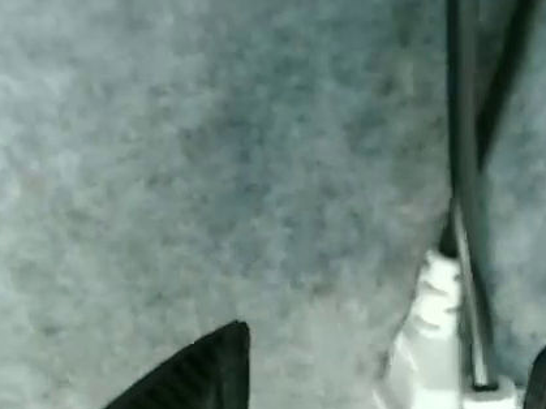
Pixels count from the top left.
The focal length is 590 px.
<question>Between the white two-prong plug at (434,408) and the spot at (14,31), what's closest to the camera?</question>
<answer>spot at (14,31)</answer>
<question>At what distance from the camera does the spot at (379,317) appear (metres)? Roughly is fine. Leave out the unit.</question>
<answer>0.13</answer>
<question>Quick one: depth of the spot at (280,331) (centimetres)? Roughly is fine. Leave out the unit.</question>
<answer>13</answer>
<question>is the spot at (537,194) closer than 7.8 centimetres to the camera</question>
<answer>No.</answer>
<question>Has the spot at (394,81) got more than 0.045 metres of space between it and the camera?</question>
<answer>Yes.</answer>
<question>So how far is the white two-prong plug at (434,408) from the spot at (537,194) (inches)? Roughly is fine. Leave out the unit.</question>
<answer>2</answer>
